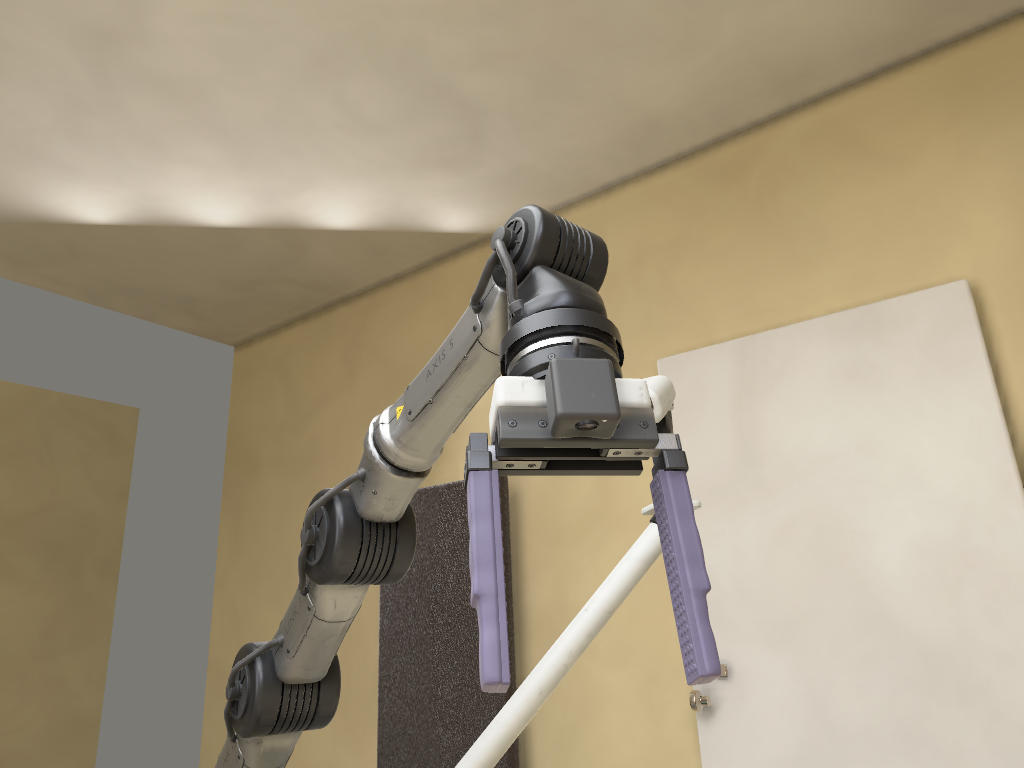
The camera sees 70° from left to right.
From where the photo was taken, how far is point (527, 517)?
7.536 ft

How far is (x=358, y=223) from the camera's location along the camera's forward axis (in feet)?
8.361

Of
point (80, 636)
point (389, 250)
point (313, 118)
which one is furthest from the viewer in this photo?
point (80, 636)

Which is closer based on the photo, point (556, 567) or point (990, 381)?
point (990, 381)

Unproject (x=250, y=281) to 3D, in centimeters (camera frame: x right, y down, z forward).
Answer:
(-105.6, -41.4, 293.1)

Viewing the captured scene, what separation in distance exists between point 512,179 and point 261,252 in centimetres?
102.4

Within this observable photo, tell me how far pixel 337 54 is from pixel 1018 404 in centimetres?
177.5

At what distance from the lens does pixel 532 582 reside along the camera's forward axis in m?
2.230

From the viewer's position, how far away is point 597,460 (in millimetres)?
389

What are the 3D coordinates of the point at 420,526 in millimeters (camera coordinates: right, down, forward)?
(-305, 475, 2421)

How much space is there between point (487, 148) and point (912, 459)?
4.655 feet

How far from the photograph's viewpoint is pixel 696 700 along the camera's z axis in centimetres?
173.5

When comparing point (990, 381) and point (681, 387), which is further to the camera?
point (681, 387)

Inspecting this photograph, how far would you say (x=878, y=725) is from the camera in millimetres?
1557

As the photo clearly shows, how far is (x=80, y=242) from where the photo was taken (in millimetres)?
2592

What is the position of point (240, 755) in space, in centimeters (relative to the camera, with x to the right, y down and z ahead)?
(-24.7, 33.8, 66.1)

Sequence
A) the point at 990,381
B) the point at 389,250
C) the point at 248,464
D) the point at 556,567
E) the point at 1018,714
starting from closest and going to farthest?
the point at 1018,714 → the point at 990,381 → the point at 556,567 → the point at 389,250 → the point at 248,464

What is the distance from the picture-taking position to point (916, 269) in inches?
69.76

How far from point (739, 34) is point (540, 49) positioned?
49.1cm

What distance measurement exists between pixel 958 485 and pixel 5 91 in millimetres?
2489

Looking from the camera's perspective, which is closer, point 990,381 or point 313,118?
point 990,381

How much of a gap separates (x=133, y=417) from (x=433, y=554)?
293.2 cm

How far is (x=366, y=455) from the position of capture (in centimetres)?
55.2
